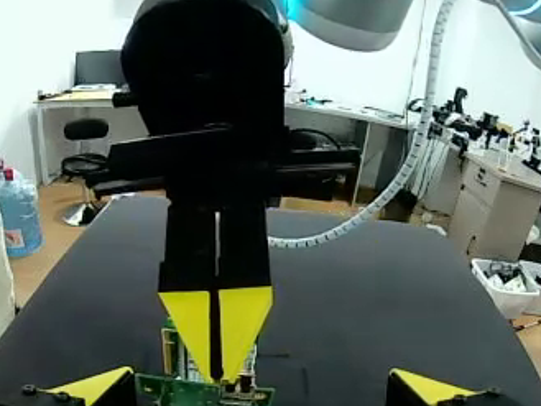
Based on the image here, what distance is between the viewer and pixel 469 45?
8.186 feet

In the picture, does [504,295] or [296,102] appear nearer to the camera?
[504,295]

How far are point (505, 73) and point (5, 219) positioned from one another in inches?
156.94

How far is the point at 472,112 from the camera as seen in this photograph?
2.700 m

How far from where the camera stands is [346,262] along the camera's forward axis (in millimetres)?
532

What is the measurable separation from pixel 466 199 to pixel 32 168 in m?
3.161

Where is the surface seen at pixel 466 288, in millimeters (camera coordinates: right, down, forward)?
(330, 133, 502)

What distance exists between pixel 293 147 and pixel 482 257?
6.705 feet

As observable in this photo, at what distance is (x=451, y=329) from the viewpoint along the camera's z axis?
40.7 centimetres

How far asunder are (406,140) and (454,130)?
28.80 inches

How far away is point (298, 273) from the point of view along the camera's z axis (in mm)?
492

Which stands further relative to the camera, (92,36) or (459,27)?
(92,36)

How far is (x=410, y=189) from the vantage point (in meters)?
2.627

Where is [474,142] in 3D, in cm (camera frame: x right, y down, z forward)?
(127.8, -42.0, 189.5)

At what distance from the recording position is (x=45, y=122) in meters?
2.340

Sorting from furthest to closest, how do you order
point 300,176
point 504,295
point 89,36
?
point 89,36 > point 504,295 > point 300,176

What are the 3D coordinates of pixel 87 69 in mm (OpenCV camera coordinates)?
(-1636, -1273, 2694)

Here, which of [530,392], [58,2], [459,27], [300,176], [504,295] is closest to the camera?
[300,176]

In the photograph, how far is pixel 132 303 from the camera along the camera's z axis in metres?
0.389

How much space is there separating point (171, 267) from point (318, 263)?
1.303ft

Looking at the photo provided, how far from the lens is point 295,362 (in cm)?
33.8

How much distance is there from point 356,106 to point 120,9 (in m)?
2.243

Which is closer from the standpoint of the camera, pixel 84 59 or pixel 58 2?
pixel 58 2
